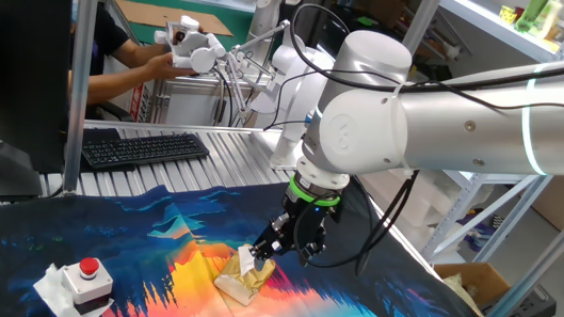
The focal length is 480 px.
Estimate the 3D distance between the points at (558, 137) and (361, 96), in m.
0.201
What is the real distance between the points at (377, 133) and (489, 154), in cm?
11.6
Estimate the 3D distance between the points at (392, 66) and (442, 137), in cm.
18.6
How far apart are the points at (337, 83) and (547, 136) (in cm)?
32.9
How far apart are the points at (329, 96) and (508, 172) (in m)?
0.302
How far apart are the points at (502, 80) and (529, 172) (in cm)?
8.6
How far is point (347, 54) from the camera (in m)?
0.666
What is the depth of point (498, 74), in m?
0.445
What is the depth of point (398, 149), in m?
0.509
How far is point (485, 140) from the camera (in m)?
0.437
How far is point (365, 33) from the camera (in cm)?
63.8
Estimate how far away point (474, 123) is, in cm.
44.0
